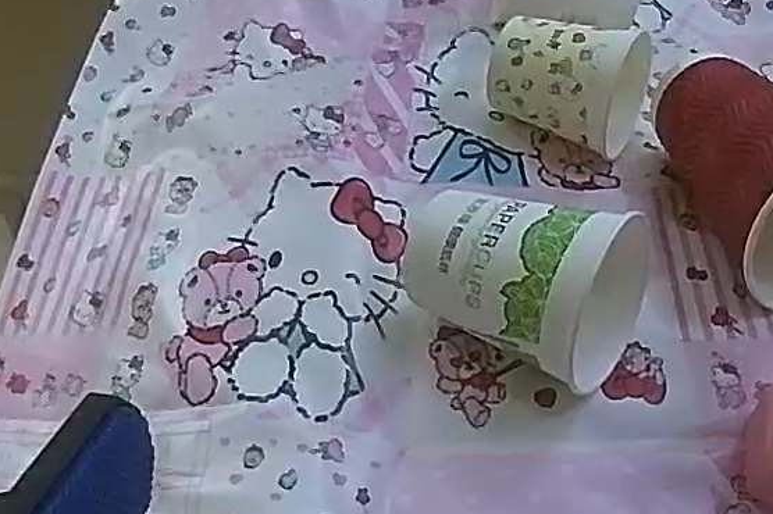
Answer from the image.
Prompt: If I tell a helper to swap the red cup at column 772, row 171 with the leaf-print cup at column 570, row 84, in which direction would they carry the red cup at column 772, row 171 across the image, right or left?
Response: Left

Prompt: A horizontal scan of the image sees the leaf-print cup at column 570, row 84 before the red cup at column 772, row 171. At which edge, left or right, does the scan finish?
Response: Right

